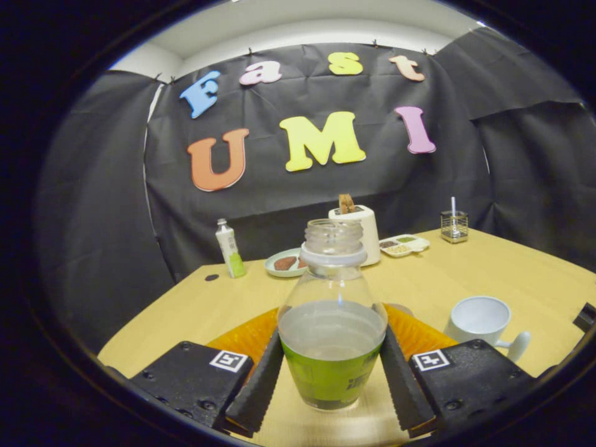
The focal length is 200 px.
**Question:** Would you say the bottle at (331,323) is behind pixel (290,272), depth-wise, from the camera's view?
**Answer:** no

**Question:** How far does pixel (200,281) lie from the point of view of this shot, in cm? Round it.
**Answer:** 65cm

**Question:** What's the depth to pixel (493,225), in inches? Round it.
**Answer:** 27in

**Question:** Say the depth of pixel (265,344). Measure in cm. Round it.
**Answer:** 9cm

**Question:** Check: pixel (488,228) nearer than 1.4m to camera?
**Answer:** yes

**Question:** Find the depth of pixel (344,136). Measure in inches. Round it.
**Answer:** 30in

